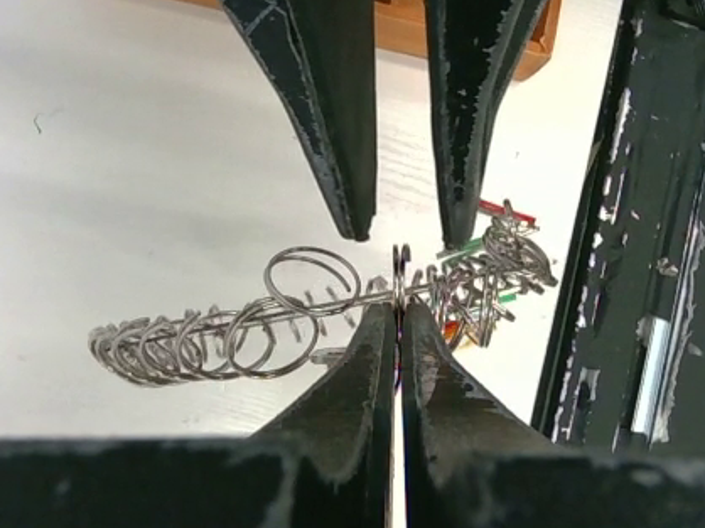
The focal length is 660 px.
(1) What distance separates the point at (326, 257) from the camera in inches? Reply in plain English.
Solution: From where the picture was taken, the point at (326, 257) is about 14.7 inches away.
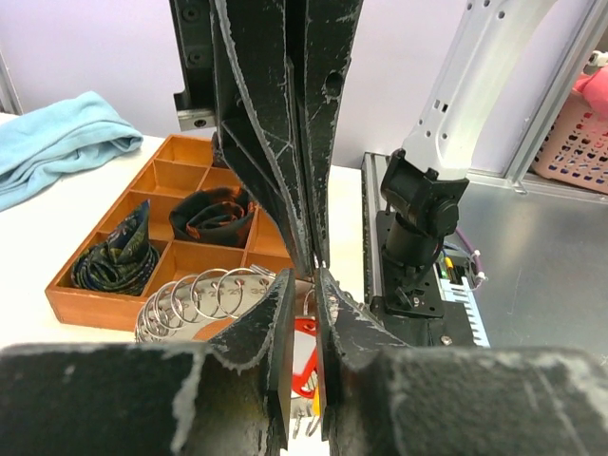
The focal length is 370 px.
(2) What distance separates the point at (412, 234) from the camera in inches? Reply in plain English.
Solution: From where the picture was taken, the point at (412, 234) is about 17.4 inches away.
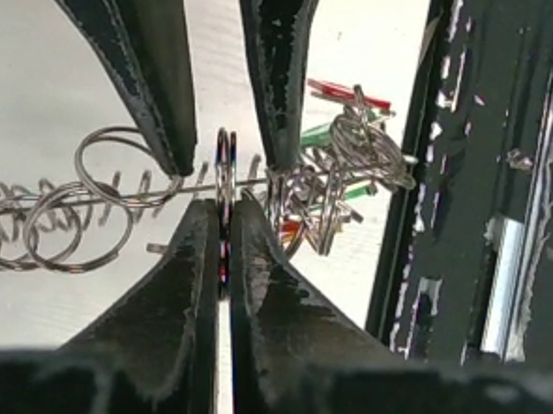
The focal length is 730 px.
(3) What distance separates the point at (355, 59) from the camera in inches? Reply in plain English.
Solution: From where the picture was taken, the point at (355, 59) is about 14.9 inches away.
